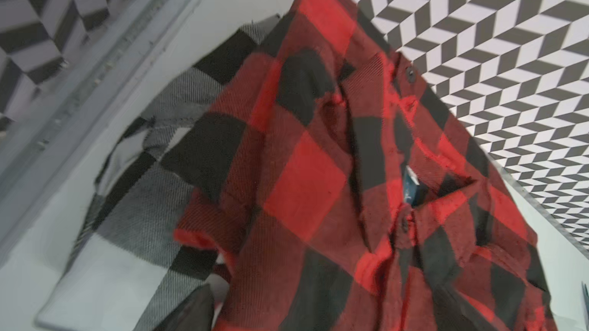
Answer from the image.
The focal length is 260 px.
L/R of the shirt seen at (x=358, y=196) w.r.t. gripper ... right
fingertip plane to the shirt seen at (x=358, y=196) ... 5.3 cm
